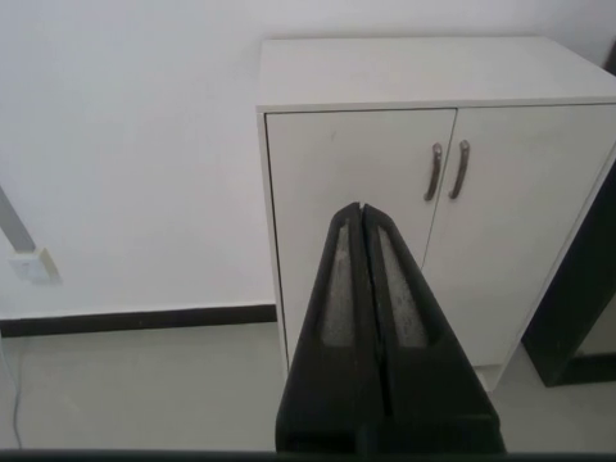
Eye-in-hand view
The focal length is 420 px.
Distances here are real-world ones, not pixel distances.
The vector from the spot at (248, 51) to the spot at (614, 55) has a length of 60.7 centimeters.
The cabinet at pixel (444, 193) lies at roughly 55.1 centimeters from the camera.
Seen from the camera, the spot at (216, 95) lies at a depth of 70.7 centimeters.
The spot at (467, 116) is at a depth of 47.9 centimeters.
